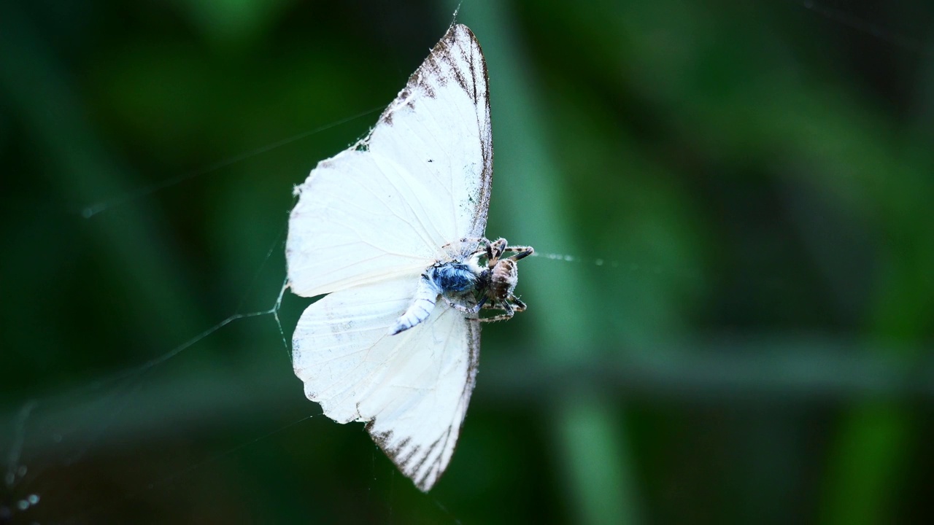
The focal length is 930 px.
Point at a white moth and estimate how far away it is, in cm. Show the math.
Location: (406, 263)
Edge pixels: (383, 450), (450, 28)
Size in the image = √((450 − 383)² + (450 − 28)²) = 427 px
Real size ≈ 4.5 cm
Depth = focal length × real size / size in the image = 930 × 4.5 / 427 = 9.8 cm
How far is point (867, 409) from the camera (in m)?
0.132
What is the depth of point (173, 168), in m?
0.142
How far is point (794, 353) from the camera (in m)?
0.140
